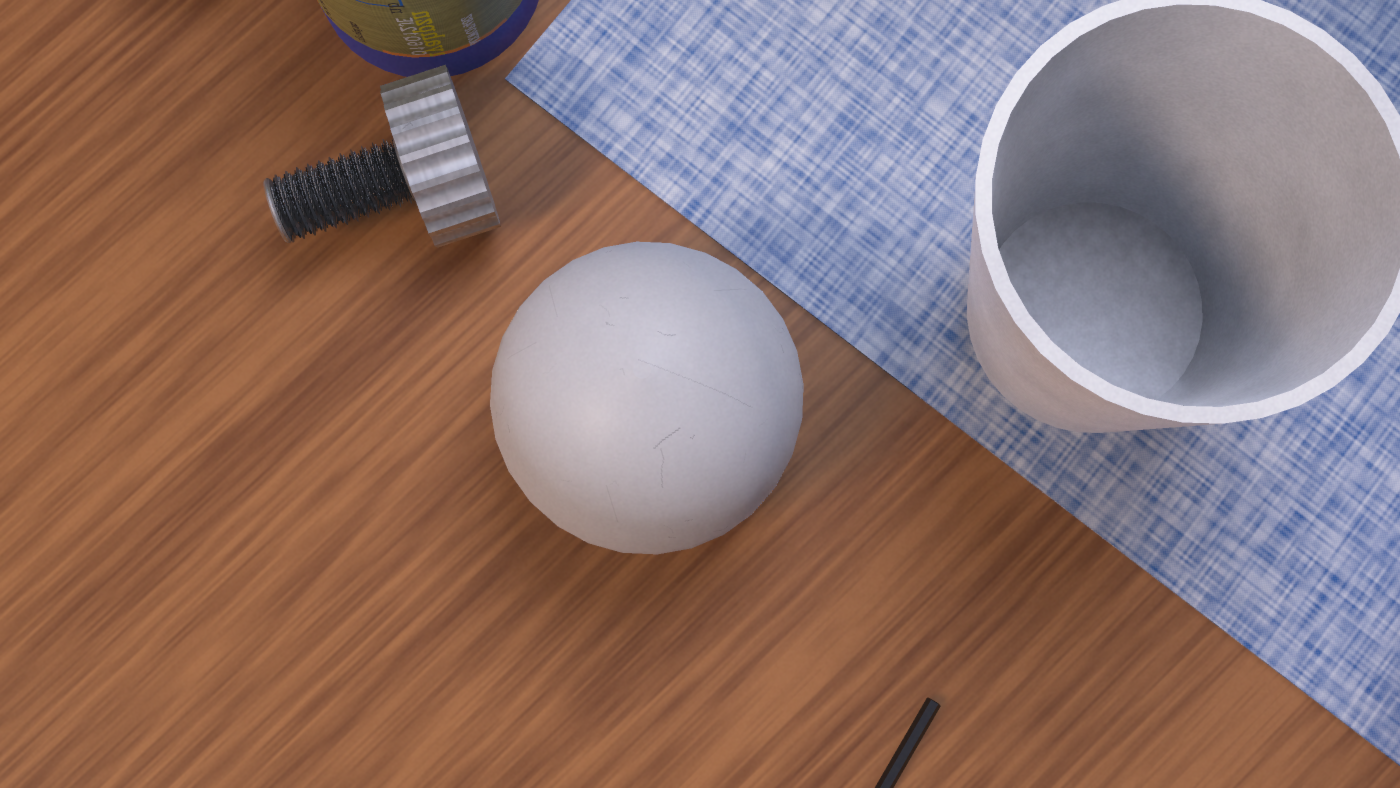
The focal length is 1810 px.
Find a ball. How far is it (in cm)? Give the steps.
Position in the image: (647, 397)
Endpoints: (510, 324), (783, 471)
Size in the image = sqrt((783 - 510)^2 + (471 - 324)^2) = 310 px
Real size ≈ 6.4 cm
Depth = focal length * real size / size in the image = 1810 * 6.4 / 310 = 37.4 cm
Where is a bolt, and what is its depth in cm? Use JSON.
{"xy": [388, 175], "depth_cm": 40.5}
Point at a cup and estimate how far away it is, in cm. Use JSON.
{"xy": [1183, 219], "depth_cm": 41.3}
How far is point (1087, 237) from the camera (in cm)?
42.3
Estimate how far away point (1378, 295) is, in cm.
33.1
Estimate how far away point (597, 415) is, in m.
0.36
